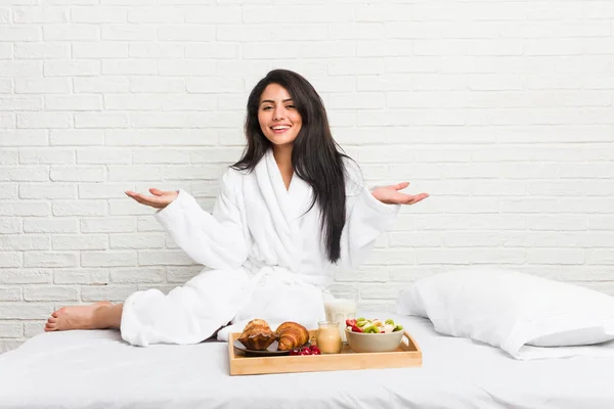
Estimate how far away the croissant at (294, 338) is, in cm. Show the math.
Edges: (275, 334), (309, 334)
Actual span ≈ 9.4 cm
Span in the image = 309 - 275 = 34 px
Focal length ≈ 730 px
Depth = focal length · actual span / span in the image = 730 · 9.4 / 34 = 201.8 cm
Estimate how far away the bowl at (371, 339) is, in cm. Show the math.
Edges: (347, 340), (402, 340)
Actual span ≈ 15.1 cm
Span in the image = 402 - 347 = 55 px
Depth = focal length · actual span / span in the image = 730 · 15.1 / 55 = 200.4 cm
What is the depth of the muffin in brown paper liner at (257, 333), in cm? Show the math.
Edges: (245, 347), (269, 324)
Actual span ≈ 9.1 cm
Span in the image = √((269 - 245)² + (347 - 324)²) = 33 px
Depth = focal length · actual span / span in the image = 730 · 9.1 / 33 = 201.3 cm
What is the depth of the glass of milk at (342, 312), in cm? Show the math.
Edges: (345, 285), (344, 342)
Actual span ≈ 17.1 cm
Span in the image = √((345 - 344)² + (342 - 285)²) = 57 px
Depth = focal length · actual span / span in the image = 730 · 17.1 / 57 = 219.0 cm
